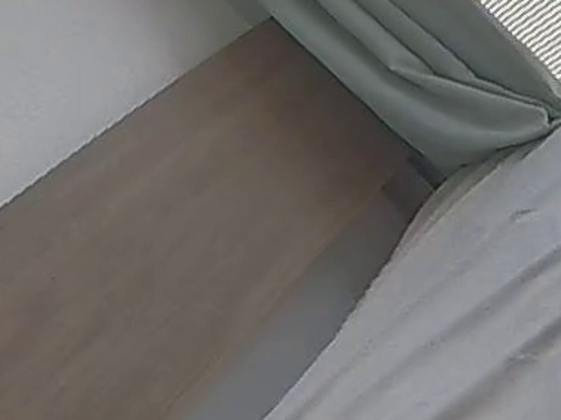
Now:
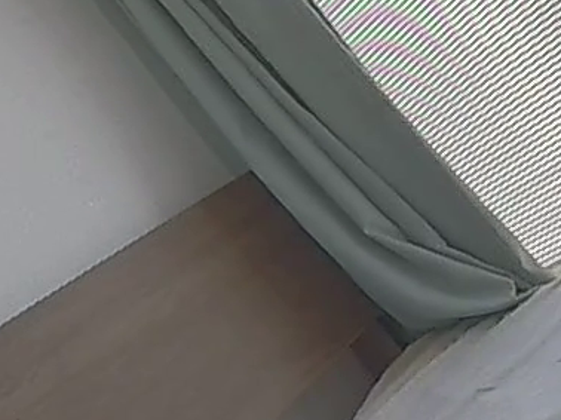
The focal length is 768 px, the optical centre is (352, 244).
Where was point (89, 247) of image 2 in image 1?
[110, 104]
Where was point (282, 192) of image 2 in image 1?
[302, 33]
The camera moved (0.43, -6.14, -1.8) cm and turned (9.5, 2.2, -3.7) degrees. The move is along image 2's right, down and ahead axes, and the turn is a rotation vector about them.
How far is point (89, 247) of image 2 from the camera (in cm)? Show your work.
Same point in image 1: (110, 104)
Lens distortion: too large to triangulate
Estimated depth ≈ 130.8 cm
